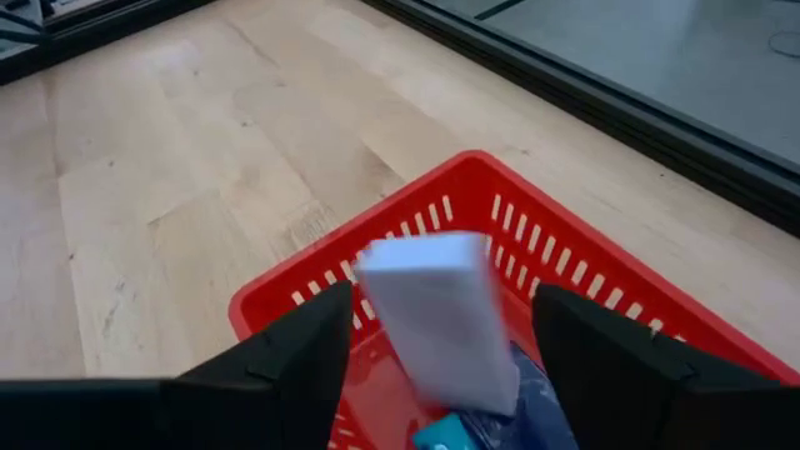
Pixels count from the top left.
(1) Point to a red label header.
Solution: I can't find the red label header in this picture.
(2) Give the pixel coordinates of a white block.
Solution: x=435, y=318
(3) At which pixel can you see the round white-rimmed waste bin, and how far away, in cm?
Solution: I can't answer that: there isn't a round white-rimmed waste bin in the photo.
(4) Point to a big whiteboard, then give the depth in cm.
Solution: I can't answer that: there isn't a big whiteboard in the photo.
